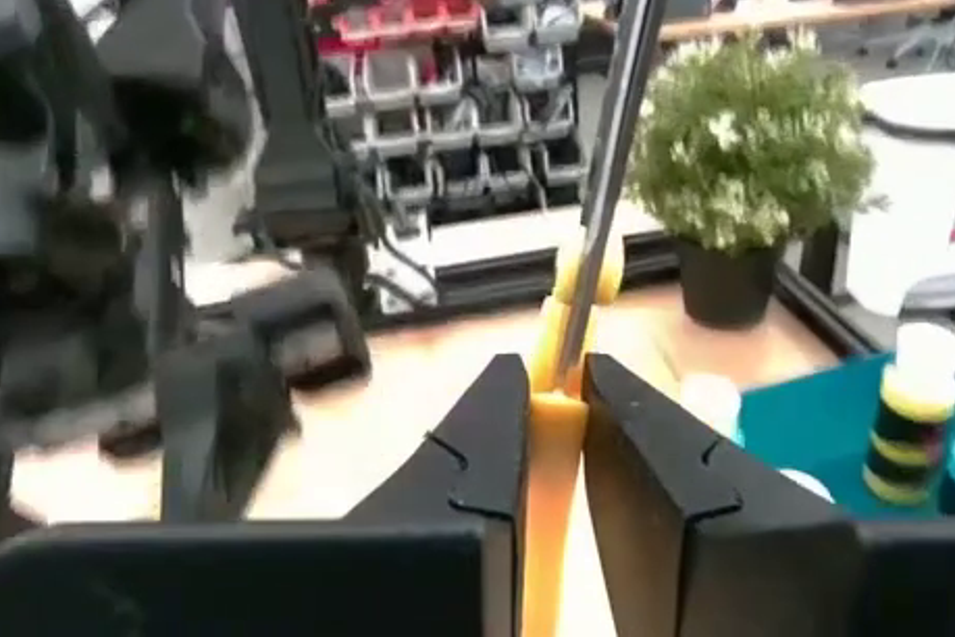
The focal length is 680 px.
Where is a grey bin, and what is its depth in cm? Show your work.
Position in the image: (390, 78)
Edge pixels: (389, 51), (389, 109)
Apparent span = 109 − 51 = 58 px
True span ≈ 18.2 cm
Distance = focal length × true span ÷ apparent span = 680 × 18.2 ÷ 58 = 213.4 cm
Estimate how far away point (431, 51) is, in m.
2.103
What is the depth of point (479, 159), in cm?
219.3
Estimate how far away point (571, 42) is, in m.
2.055
